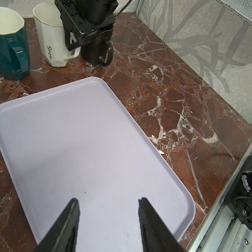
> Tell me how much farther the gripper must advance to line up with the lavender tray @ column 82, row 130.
The lavender tray @ column 82, row 130: 0.216 m.
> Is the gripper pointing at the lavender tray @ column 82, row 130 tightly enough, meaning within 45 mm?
no
